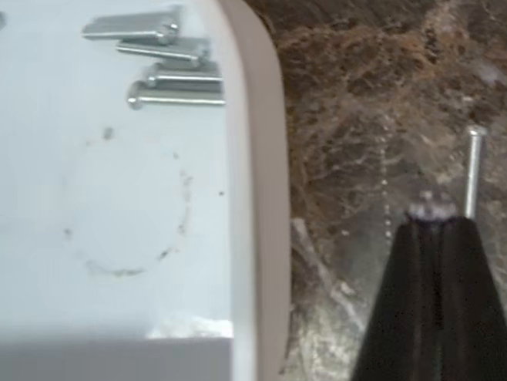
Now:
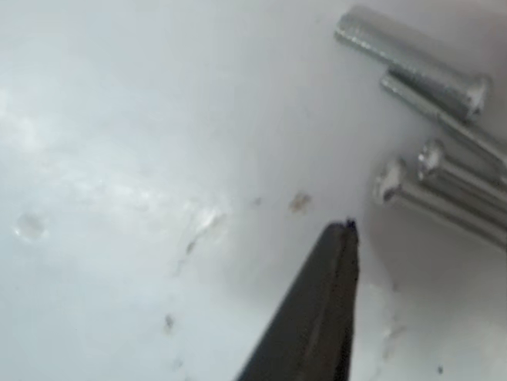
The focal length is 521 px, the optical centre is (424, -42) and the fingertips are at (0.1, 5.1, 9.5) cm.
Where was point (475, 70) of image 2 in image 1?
[166, 16]
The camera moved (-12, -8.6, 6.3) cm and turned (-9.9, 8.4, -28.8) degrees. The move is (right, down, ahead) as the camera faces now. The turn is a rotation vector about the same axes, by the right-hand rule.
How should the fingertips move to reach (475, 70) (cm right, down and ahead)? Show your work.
In image 1: (166, 16)
Lens distortion: small
Without the rotation = (166, 16) rotated by (9.9, -8.4, 28.8) degrees = (88, -236)
Parallax in x = 88 − 475 = -387 px
Pixels from centre = 88 − 424 = -336 px
Depth = (focal length × move right − pixels from centre × move ahead) / parallax = (521 × (-12) − (-336) × 6.3) / (-387) = (-6252 − (-2116.8)) / (-387) = -4135.2 / (-387) = 10.7 cm
Right of the camera ≈ 1.0 cm
Down from the camera ≈ 2.1 cm
Offset = (right, down, depth) − fingertips = (1.0, 2.1, 10.7) − (0.1, 5.1, 9.5) = (0.9, -3.0, 1.2) cm
Between the fingers? no
